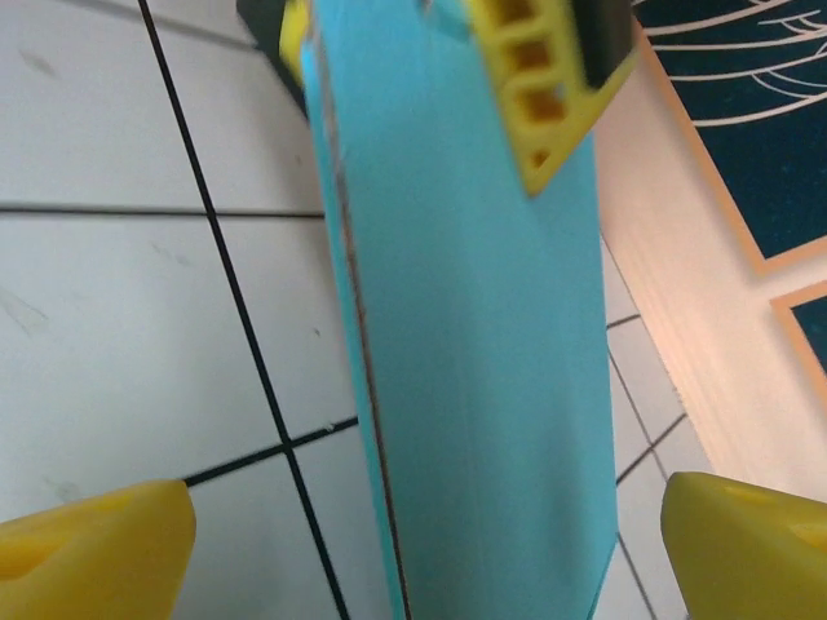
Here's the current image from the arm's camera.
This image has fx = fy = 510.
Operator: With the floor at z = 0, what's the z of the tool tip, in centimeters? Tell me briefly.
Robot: The tips are 10.4 cm up.
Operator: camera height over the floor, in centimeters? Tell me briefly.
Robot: The camera is at 17.7 cm.
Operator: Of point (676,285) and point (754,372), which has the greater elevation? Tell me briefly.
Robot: Point (754,372) is higher.
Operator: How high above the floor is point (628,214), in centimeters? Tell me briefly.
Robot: Its height is 3.0 cm.
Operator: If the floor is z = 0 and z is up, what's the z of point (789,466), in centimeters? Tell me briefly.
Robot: It's 5.8 cm up.
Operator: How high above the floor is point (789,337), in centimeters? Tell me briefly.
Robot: Its height is 10.1 cm.
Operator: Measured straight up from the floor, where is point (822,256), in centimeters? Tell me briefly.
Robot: It's 14.5 cm up.
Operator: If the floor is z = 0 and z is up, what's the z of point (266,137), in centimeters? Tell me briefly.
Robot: It's 0.0 cm up.
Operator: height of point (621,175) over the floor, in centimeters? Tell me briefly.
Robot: Its height is 4.0 cm.
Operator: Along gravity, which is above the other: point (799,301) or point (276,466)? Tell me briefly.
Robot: It's point (799,301).
